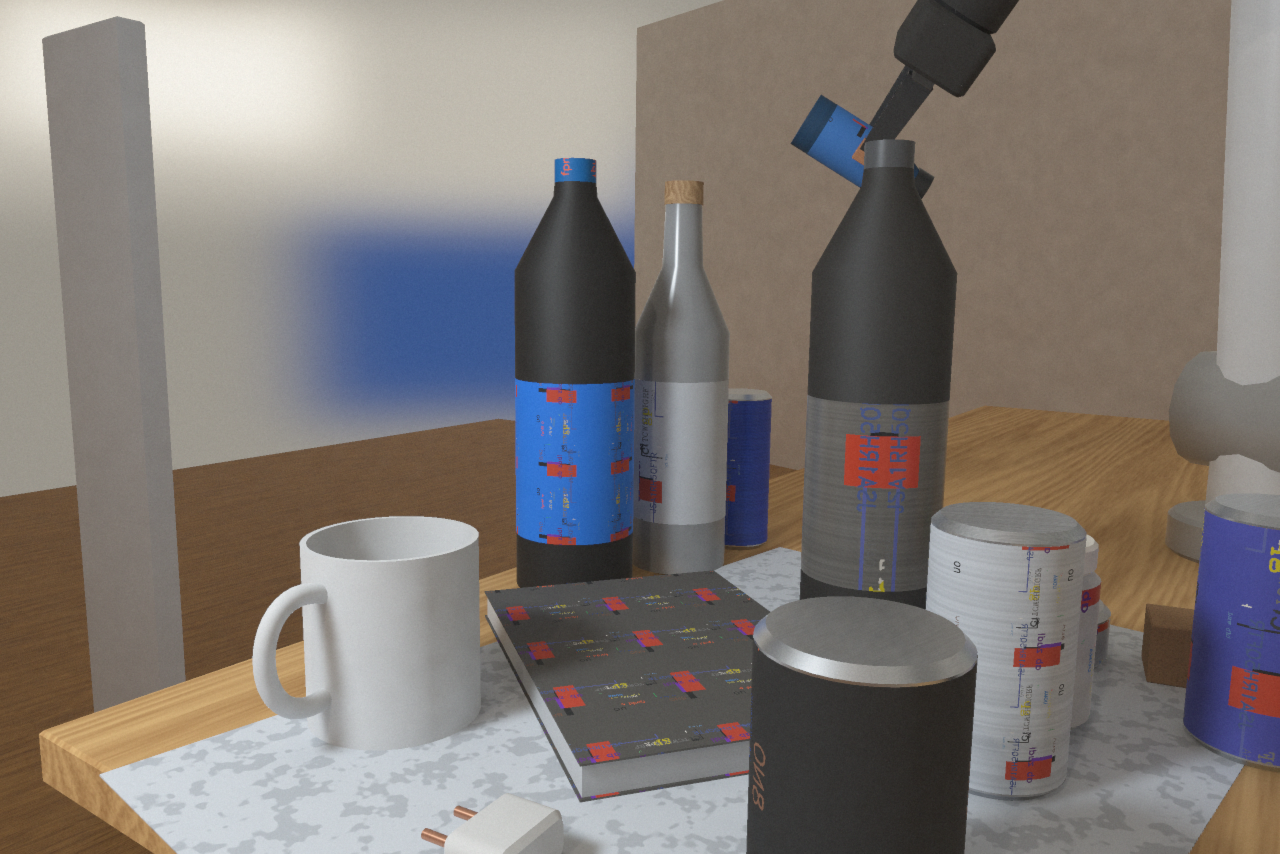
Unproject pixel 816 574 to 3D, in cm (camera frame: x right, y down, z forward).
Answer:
(11.2, 9.3, 60.8)

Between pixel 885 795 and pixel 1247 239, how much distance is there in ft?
2.18

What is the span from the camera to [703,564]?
752 millimetres

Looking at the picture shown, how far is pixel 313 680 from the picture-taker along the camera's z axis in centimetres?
47.3

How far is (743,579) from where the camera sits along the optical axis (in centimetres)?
73.8

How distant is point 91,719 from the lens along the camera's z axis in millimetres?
494

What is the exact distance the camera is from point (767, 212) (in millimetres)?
5113

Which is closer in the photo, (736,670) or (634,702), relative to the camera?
(634,702)

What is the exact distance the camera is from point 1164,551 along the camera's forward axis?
32.80 inches

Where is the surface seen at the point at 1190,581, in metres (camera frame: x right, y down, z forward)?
(0.429, 0.120, 0.749)

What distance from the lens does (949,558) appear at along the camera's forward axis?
0.42m

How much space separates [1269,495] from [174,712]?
22.62 inches

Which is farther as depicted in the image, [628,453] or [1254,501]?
[628,453]

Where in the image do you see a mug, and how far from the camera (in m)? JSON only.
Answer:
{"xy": [381, 633], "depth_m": 0.455}

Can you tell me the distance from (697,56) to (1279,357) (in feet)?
16.76

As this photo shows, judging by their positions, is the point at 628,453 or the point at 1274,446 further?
the point at 1274,446

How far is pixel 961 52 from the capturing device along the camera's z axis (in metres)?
0.64

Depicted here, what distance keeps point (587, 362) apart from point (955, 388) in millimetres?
3919
